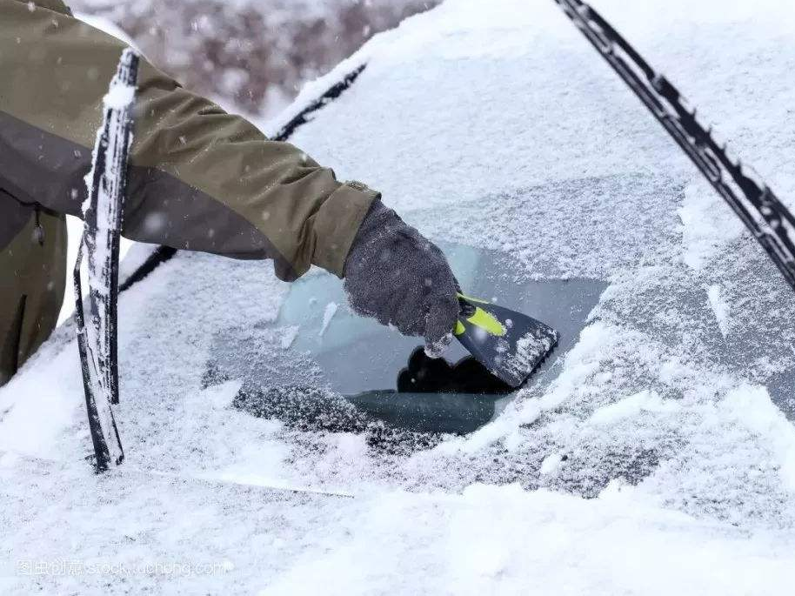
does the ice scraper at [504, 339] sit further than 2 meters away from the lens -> no
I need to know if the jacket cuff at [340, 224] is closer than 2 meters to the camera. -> yes
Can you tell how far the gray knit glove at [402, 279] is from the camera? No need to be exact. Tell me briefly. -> The gray knit glove at [402, 279] lies at roughly 1.3 meters from the camera.
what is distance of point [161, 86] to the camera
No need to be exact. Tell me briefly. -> Point [161, 86] lies at roughly 1.3 meters from the camera.
